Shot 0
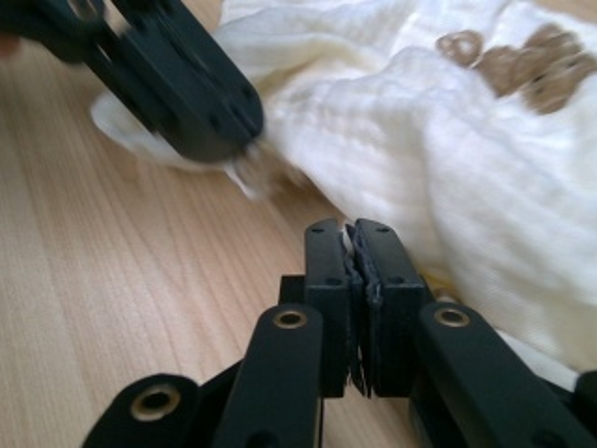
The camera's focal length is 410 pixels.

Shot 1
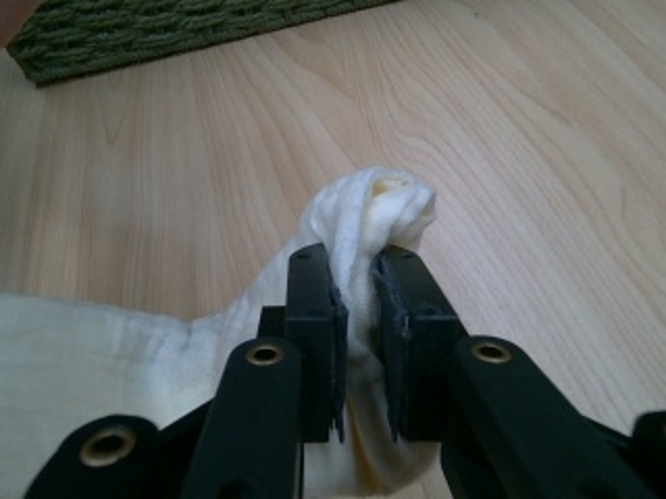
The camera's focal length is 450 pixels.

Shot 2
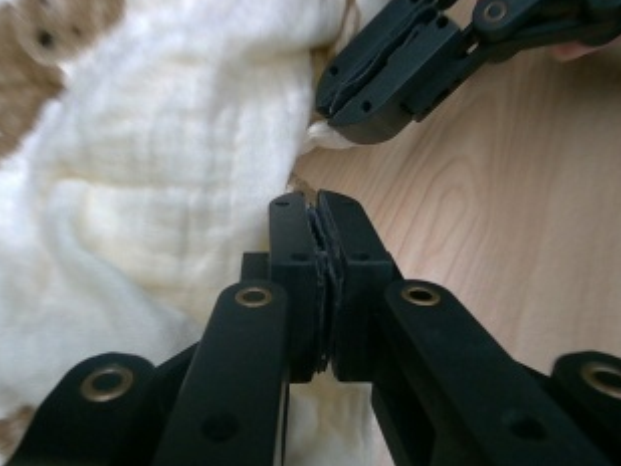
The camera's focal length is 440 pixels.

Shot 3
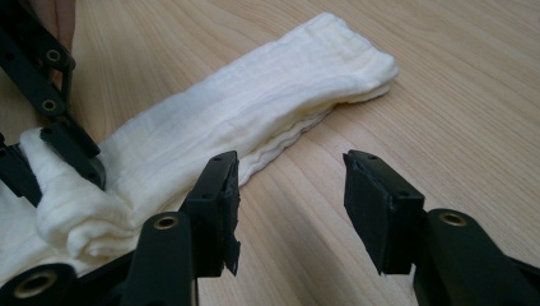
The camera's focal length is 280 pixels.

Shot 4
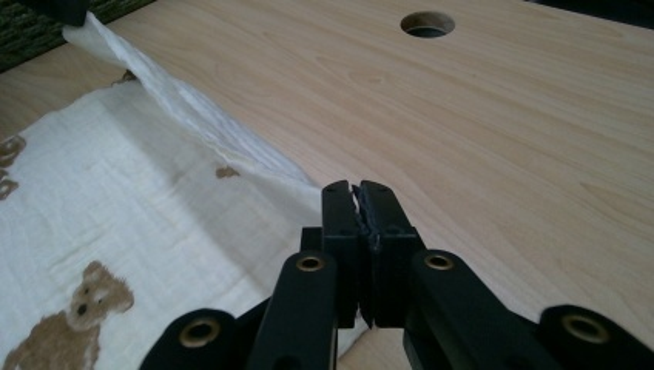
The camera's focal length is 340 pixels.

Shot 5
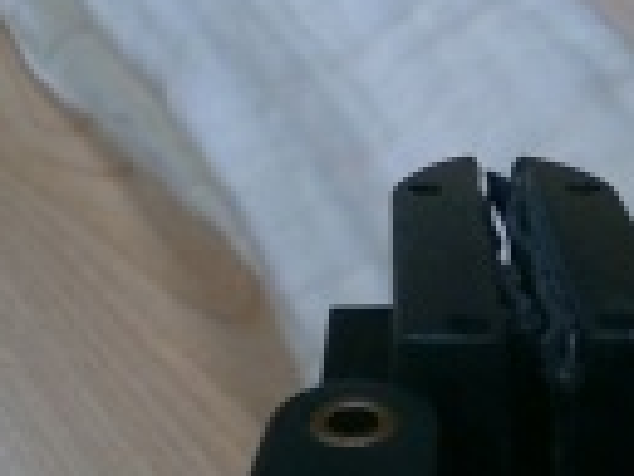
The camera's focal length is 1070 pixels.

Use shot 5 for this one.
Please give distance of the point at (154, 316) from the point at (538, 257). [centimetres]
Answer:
8.9 cm
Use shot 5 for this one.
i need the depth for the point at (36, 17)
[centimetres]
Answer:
19.7 cm
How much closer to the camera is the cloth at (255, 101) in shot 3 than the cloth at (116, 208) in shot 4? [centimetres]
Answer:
5.3 cm
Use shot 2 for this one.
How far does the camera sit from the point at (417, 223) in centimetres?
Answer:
15.5 cm
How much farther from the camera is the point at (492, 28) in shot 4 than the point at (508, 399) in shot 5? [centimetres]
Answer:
22.7 cm
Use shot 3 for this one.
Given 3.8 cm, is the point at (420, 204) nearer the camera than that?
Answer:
no
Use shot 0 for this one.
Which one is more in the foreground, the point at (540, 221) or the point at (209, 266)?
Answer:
the point at (540, 221)
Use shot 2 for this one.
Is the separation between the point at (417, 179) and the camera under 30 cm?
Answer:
yes
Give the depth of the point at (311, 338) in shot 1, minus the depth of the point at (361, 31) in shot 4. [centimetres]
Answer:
-24.5 cm
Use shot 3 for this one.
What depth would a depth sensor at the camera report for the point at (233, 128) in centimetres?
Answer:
14.8 cm
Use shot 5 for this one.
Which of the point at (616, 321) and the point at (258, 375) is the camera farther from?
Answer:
the point at (258, 375)
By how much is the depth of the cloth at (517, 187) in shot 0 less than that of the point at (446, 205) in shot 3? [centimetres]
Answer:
4.7 cm
